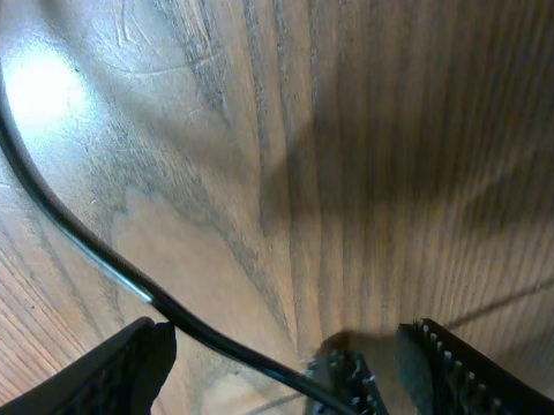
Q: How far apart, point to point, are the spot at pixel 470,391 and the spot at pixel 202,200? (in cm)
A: around 9 centimetres
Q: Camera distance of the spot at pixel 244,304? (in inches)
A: around 6 inches
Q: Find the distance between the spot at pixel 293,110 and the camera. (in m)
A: around 0.10 metres
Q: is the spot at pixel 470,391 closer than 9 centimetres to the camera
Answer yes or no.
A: yes
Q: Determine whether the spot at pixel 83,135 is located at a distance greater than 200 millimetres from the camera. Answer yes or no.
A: no
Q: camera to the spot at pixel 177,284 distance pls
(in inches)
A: around 6 inches
